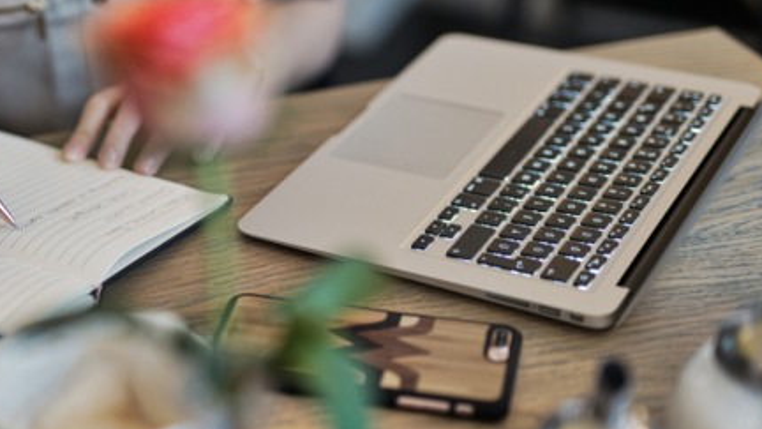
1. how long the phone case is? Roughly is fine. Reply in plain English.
Along its longest axis, the phone case measures 13 cm.
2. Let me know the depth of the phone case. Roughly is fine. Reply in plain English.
The distance from the camera to the phone case comes out to 65 cm.
